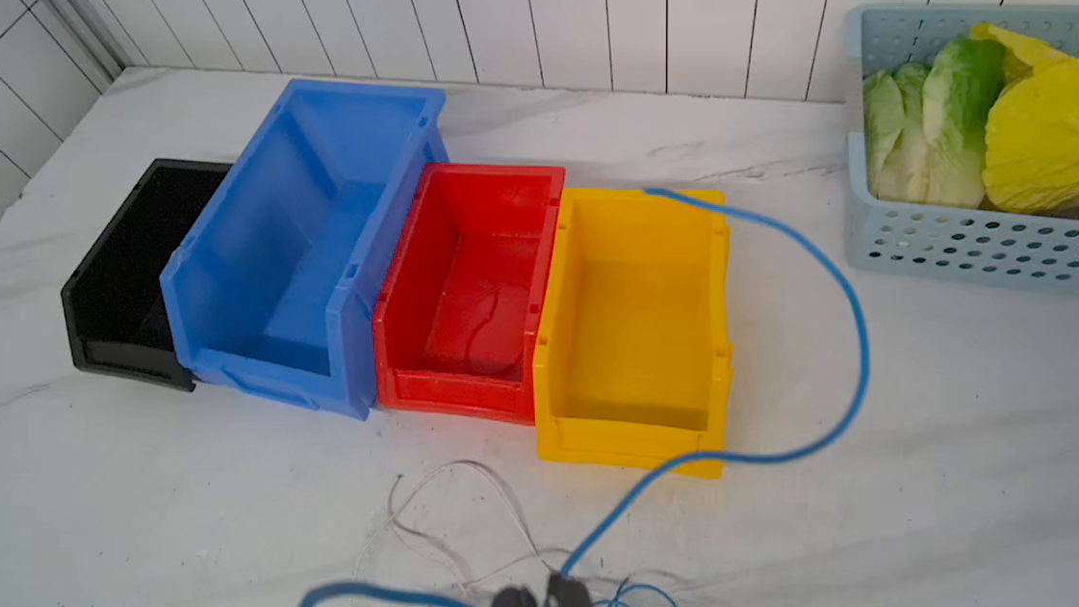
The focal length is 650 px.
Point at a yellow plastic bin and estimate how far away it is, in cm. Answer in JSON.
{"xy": [632, 356], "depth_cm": 49.2}
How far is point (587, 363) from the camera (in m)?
0.49
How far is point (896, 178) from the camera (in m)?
0.48
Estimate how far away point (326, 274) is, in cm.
58.7
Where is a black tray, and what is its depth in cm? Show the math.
Location: (118, 329)
Edges: (121, 376), (157, 159)
Size in pixels = sqrt((157 - 121)**2 + (376 - 159)**2) = 220 px
Physical size ~ 18.5 cm
Distance from the camera = focal length * physical size / size in pixels = 650 * 18.5 / 220 = 54.7 cm
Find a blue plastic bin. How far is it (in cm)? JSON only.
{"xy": [272, 277], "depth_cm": 56.7}
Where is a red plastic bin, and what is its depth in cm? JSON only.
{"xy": [472, 264], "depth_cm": 56.6}
